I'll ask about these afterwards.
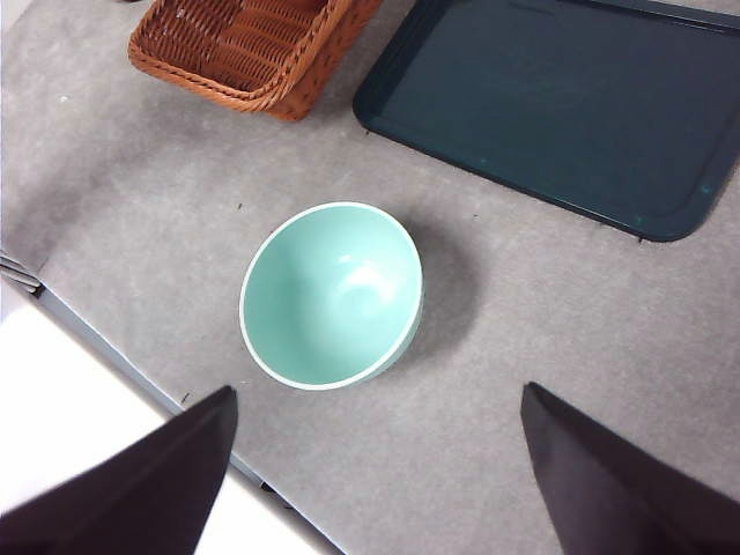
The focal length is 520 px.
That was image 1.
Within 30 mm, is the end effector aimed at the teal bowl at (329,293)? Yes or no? No.
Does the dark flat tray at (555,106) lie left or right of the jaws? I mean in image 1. Right, I think.
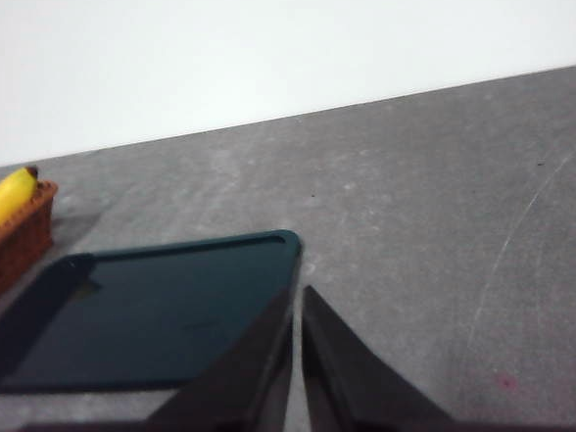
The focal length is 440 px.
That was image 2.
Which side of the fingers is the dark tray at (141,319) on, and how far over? Roughly 123 mm to the left for the dark tray at (141,319).
